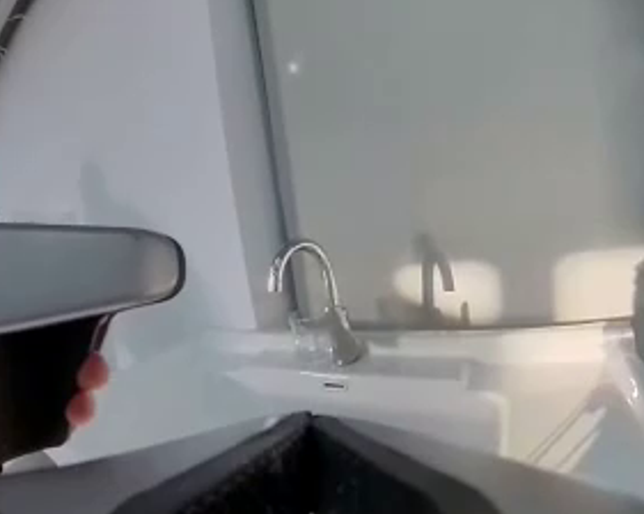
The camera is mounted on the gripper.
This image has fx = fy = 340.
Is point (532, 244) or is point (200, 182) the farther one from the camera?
Point (200, 182).
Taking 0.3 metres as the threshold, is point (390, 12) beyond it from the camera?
Yes.
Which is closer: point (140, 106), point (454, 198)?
Point (454, 198).
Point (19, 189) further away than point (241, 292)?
Yes.
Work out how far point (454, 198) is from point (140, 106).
0.890 metres.
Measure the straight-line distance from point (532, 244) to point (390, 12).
0.587 metres.
